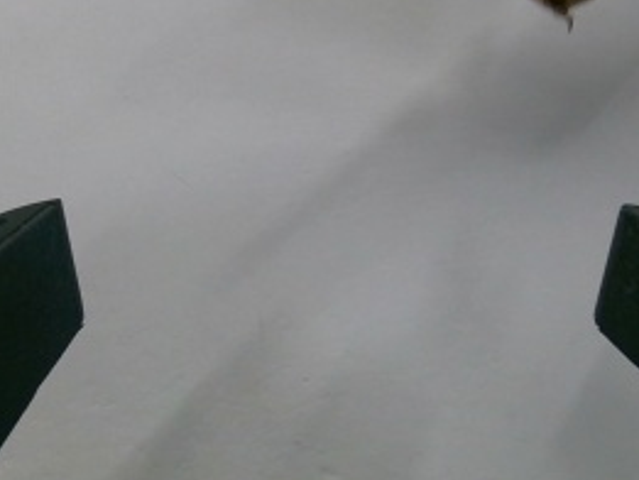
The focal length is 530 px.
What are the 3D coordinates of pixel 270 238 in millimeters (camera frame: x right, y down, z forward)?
(-15, 0, 157)

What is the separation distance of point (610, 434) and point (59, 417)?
0.131m

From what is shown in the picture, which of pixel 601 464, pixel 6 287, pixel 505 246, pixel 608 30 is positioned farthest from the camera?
pixel 608 30

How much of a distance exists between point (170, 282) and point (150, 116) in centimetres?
7.0

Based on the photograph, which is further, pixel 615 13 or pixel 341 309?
pixel 615 13

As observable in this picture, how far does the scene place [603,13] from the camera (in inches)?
8.40

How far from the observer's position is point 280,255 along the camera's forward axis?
153mm

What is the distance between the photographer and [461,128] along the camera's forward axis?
0.591 ft

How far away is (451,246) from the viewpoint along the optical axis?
154 millimetres

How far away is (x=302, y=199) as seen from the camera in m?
0.165

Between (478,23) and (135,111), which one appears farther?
(478,23)

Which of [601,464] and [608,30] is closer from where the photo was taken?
[601,464]

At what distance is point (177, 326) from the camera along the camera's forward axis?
142mm

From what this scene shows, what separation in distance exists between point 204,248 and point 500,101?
0.374 ft

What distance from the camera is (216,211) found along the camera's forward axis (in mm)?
163

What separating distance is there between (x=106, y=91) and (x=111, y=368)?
111 mm

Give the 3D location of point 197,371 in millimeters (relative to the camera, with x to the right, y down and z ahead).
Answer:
(-31, 33, 135)

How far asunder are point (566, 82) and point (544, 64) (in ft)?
0.036

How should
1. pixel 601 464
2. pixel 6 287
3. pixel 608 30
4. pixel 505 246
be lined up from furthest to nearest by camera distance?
pixel 608 30
pixel 505 246
pixel 601 464
pixel 6 287

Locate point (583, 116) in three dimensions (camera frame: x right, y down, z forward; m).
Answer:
(0.089, -0.042, 0.182)

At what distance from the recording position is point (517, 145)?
6.91 inches

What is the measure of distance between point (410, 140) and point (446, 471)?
10.2 centimetres

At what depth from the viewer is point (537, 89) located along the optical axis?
19.0 cm
